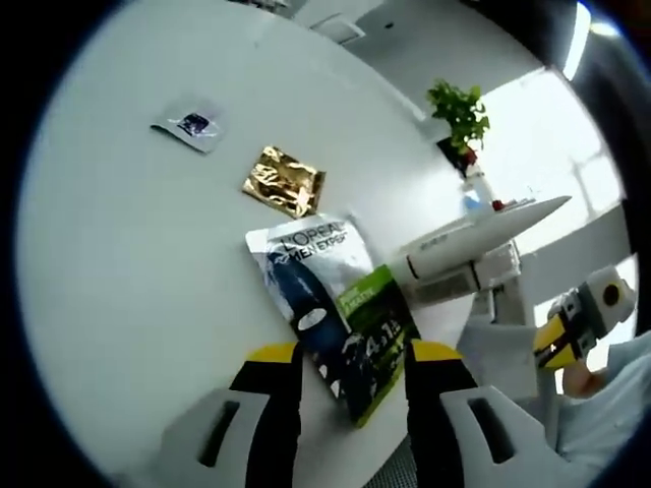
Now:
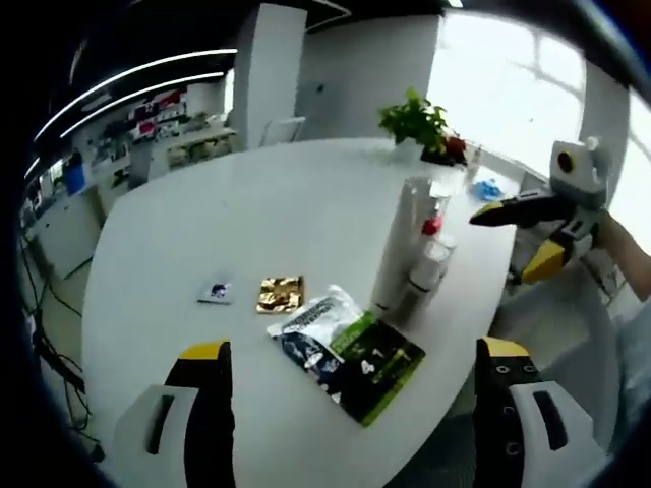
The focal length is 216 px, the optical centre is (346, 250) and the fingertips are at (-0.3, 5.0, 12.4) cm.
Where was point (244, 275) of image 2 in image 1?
[243, 124]
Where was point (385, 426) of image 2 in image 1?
[373, 427]
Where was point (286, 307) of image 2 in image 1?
[288, 204]
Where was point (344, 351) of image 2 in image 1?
[352, 315]
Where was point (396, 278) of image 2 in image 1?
[459, 259]
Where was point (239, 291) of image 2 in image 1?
[225, 142]
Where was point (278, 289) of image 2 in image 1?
[286, 172]
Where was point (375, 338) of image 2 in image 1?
[388, 307]
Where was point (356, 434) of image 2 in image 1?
[345, 437]
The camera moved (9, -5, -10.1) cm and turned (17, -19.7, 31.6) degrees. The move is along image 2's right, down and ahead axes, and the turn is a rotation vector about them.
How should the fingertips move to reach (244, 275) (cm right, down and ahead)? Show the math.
Match in image 1: (243, 124)
Lens distortion: too large to triangulate
Estimated depth: about 30.0 cm
Right of the camera: about -15.4 cm
Down from the camera: about 3.7 cm
Offset = (right, down, depth) - fingertips = (-15.4, 3.7, 30.0) - (-0.3, 5.0, 12.4) = (-15.1, -1.3, 17.6) cm
Would the fingertips close on that exact spot? no
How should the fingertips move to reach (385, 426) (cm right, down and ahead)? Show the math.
Match in image 1: (373, 427)
Lens distortion: too large to triangulate
Estimated depth: about 15.8 cm
Right of the camera: about 3.8 cm
Down from the camera: about 17.4 cm
Offset = (right, down, depth) - fingertips = (3.8, 17.4, 15.8) - (-0.3, 5.0, 12.4) = (4.1, 12.4, 3.4) cm
Would the fingertips close on that exact spot? no
